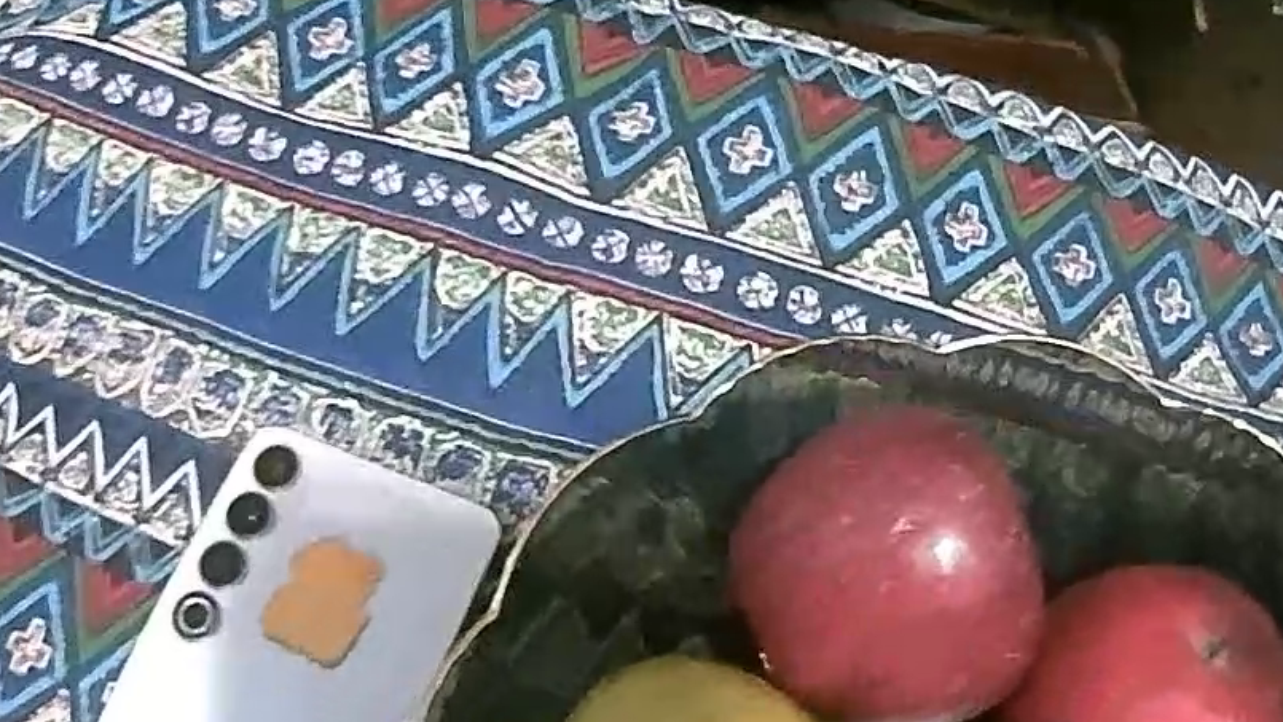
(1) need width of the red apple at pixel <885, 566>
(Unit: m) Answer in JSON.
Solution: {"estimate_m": 0.059}
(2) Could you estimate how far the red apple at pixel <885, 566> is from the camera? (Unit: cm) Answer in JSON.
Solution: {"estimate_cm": 18.1}
